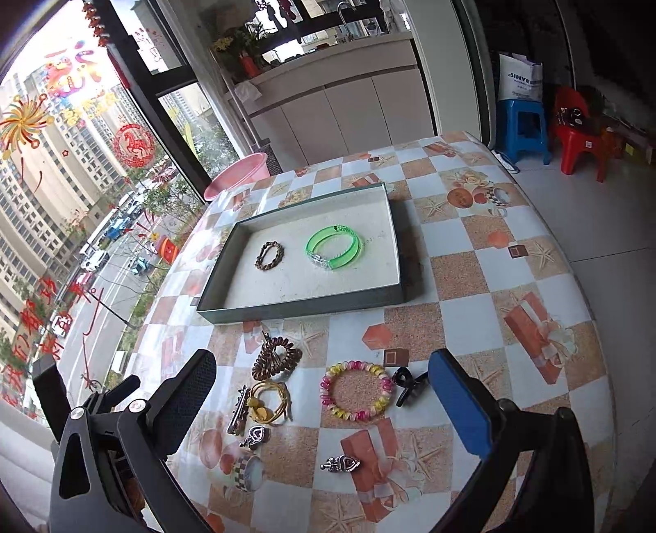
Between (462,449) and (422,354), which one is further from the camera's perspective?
(422,354)

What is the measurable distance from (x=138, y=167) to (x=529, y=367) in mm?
1417

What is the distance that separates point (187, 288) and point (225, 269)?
10.4cm

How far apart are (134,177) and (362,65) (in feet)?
4.286

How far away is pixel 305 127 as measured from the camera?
1372mm

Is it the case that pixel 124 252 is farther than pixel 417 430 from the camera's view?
Yes

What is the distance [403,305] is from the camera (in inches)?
10.71

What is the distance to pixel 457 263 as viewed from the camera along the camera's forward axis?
276 millimetres

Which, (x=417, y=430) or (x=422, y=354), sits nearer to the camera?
(x=417, y=430)

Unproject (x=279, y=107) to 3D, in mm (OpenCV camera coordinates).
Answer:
(-252, -1052, 1259)

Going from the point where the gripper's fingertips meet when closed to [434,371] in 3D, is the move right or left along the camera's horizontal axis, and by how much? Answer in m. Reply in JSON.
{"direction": "right", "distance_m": 0.048}

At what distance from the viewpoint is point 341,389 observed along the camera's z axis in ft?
0.784

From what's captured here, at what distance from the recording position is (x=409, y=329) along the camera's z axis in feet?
0.826

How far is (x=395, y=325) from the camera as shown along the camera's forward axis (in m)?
0.261

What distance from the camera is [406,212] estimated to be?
362 millimetres

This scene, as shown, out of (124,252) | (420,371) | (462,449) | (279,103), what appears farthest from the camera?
(279,103)

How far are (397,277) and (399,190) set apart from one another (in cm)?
19.3

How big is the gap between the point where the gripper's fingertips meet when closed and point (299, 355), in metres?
0.162

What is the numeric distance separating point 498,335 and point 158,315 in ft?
1.798

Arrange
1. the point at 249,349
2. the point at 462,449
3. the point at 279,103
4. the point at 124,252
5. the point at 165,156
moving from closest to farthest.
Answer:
1. the point at 462,449
2. the point at 249,349
3. the point at 124,252
4. the point at 165,156
5. the point at 279,103

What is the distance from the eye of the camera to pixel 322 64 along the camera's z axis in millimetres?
1018

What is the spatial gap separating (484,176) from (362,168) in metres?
0.257

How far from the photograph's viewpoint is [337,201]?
412mm

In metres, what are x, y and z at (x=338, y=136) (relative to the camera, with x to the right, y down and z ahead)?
(0.106, -0.905, 1.409)

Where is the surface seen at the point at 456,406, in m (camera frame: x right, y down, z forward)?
(0.050, 0.047, 0.075)

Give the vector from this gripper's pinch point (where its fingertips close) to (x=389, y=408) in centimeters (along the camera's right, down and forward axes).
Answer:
(6.3, 8.4, 7.9)

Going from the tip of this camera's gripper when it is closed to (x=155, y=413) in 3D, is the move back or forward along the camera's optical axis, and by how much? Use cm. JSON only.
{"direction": "back", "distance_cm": 6.9}
